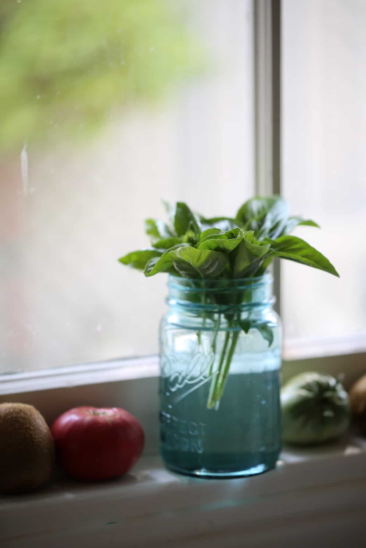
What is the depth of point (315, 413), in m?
0.77
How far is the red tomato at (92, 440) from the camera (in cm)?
71.4
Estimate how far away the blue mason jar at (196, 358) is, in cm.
72.7
